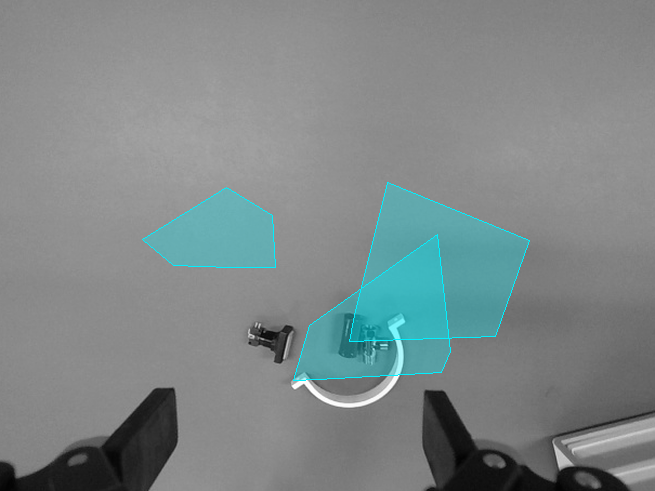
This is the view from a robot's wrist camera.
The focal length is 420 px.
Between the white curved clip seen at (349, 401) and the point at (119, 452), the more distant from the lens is the white curved clip seen at (349, 401).
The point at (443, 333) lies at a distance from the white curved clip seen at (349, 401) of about 17.7 centimeters.
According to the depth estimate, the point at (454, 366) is 64.5 centimeters from the camera.
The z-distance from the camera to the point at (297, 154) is 59.6 centimeters.
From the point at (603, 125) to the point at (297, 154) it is 43.4 centimeters.
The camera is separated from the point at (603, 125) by 59.2 centimeters.
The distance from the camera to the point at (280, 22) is 56.9 centimeters.
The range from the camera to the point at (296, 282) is 62.4 centimeters.
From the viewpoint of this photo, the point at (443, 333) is 63.7 centimeters away.
